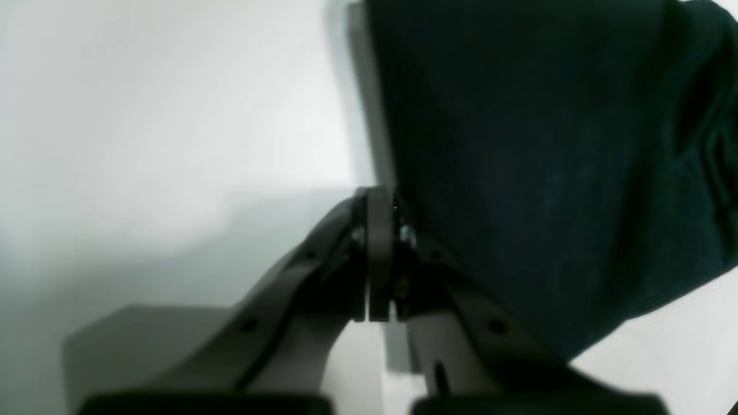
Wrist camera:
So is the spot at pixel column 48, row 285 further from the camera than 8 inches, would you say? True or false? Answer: false
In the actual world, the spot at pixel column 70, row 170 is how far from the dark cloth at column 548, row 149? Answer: approx. 7.1 inches
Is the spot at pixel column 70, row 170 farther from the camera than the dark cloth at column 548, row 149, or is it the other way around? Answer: the dark cloth at column 548, row 149
